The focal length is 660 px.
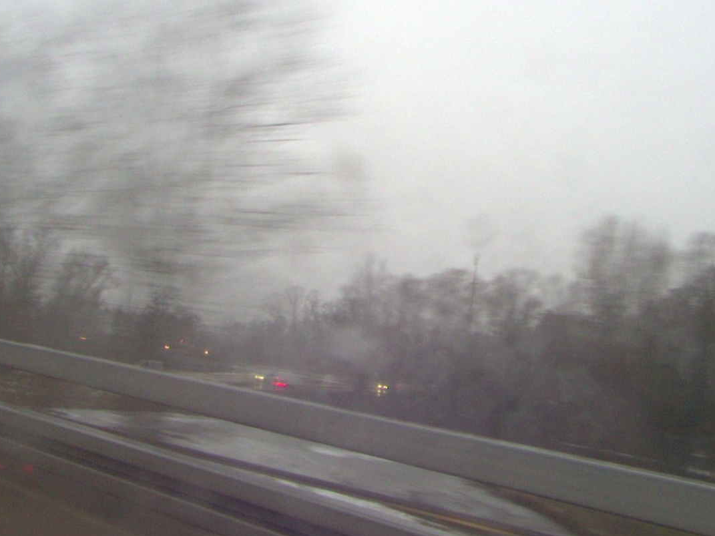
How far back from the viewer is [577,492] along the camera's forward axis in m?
48.7

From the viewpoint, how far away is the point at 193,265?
34.6 ft

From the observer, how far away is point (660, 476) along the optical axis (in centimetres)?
5372

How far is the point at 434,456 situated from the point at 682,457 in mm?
24268

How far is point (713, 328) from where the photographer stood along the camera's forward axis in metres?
51.0

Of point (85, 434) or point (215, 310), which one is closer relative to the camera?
point (85, 434)

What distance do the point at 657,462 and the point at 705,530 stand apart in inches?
674

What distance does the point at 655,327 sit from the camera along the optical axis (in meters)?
50.9

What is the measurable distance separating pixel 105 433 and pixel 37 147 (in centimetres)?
668

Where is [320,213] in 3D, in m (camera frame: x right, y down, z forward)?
(-0.60, -0.83, 10.99)

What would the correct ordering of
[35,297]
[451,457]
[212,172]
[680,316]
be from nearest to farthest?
[212,172] → [35,297] → [680,316] → [451,457]

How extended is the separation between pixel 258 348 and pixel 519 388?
6425 centimetres

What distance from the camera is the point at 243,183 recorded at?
1130 centimetres

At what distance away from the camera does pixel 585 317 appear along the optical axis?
2346 inches

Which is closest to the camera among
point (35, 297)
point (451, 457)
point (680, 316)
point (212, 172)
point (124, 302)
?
point (124, 302)

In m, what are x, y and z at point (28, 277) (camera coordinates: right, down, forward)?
(-6.21, 0.20, 12.55)

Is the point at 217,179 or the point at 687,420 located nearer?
the point at 217,179

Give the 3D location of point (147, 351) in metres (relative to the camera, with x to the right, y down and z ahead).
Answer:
(-3.30, 1.27, 10.29)

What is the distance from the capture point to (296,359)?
32.8 feet

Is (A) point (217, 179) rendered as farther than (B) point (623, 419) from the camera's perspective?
No

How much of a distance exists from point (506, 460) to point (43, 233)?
53820 mm

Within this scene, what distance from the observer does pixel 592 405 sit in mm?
61220

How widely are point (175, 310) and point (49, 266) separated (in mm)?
4214
